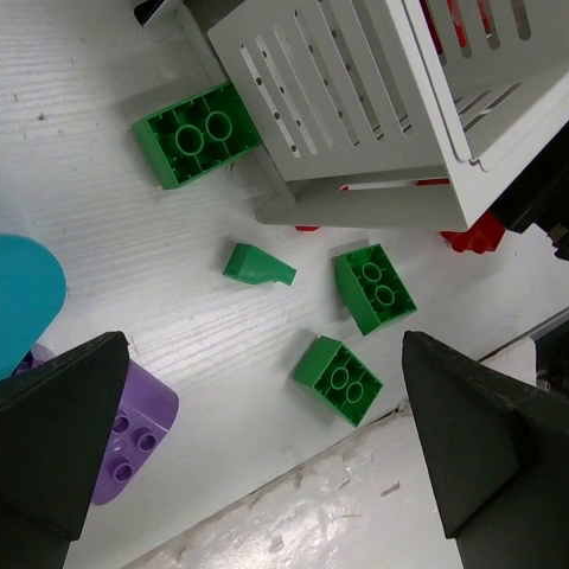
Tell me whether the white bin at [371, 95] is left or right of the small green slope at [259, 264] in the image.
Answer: right
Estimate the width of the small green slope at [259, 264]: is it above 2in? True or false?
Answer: false
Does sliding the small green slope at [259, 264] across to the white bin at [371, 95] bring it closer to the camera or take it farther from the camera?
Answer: closer
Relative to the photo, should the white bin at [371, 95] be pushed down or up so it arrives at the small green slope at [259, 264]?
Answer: down
